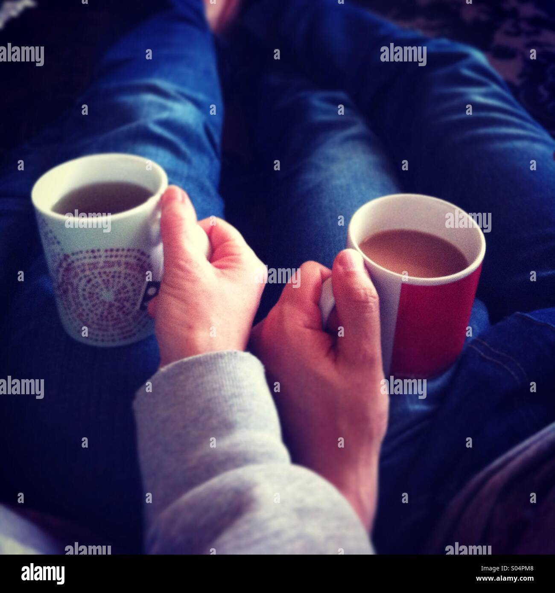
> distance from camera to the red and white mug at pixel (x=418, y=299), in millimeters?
Roughly 458 mm from the viewpoint.
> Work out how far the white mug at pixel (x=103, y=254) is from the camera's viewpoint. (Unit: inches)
I'd say 19.1 in.
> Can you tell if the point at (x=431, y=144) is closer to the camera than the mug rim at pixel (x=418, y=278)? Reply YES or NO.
NO
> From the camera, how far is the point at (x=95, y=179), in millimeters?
Close to 546 mm.
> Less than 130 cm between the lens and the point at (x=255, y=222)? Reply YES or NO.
YES
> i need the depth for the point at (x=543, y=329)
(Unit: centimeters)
The camera is 49.8 cm from the point at (x=543, y=329).
